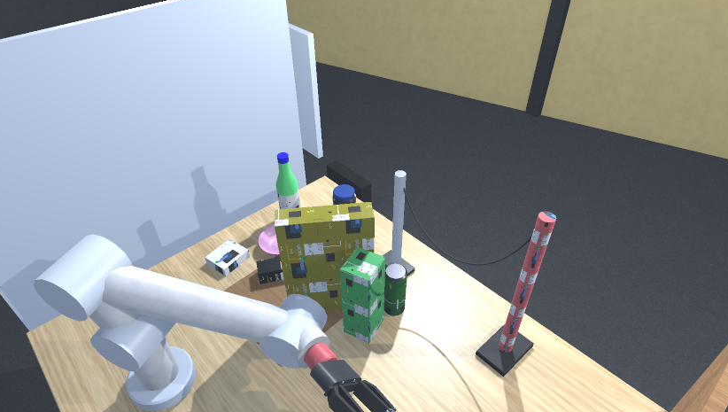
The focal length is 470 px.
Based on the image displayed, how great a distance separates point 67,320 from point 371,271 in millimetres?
766

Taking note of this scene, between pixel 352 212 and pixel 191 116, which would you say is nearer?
pixel 352 212

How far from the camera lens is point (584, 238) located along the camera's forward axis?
2533 millimetres

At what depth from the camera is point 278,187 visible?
129.9 cm

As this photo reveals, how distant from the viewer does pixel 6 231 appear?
1.100 m

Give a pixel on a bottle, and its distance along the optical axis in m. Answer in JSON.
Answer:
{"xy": [286, 184], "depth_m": 1.289}

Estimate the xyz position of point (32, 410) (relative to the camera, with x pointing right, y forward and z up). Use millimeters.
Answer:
(-1295, 1833, -798)

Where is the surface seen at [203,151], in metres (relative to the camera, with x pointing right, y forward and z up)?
(-0.465, 1.362, 0.159)

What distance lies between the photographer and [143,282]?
83.0 cm

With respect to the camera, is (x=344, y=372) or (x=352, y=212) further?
(x=352, y=212)

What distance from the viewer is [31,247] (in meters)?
1.156

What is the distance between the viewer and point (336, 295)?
3.663 ft

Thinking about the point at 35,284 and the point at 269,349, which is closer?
the point at 35,284

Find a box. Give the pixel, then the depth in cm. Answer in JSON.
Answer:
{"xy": [362, 293], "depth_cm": 97.5}

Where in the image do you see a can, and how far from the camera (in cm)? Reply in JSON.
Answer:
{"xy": [395, 289], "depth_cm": 106.9}

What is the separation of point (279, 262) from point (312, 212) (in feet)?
0.955

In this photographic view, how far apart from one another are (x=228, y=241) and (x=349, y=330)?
0.444m

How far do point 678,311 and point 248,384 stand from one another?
2053mm

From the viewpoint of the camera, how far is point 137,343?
837 millimetres

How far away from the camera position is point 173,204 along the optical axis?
1.377 metres
